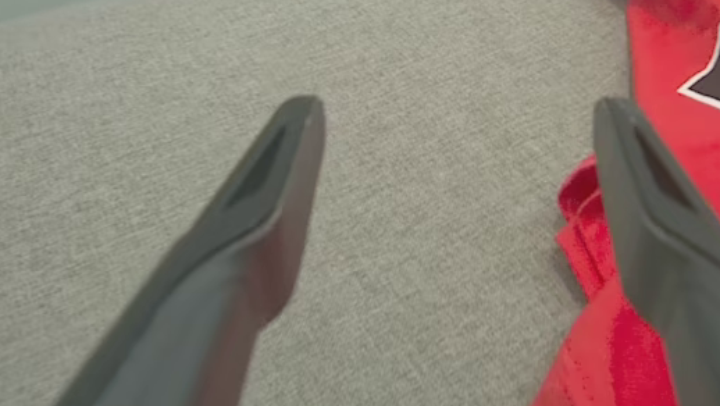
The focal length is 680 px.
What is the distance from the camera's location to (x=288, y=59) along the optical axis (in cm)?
26.2

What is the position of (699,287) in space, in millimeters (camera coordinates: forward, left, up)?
(73, -37, -9)

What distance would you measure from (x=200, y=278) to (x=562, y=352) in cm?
11.2

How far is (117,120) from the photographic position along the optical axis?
0.241m

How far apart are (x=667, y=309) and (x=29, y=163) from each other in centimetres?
20.7

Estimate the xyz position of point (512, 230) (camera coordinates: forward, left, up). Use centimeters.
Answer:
(19.9, -4.5, -0.8)

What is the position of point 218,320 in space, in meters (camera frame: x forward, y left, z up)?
(0.076, 0.014, -0.012)

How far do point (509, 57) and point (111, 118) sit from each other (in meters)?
0.146

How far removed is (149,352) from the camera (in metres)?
0.071

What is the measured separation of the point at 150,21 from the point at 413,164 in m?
0.149

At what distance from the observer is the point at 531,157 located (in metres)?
0.217

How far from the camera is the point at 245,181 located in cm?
8.9

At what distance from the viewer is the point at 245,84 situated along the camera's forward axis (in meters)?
0.251

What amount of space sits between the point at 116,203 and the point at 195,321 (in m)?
0.150

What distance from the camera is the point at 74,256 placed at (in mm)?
201

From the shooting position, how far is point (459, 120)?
232 mm

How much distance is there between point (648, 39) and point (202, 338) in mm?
228

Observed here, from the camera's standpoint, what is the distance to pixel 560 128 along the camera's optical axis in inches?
8.90
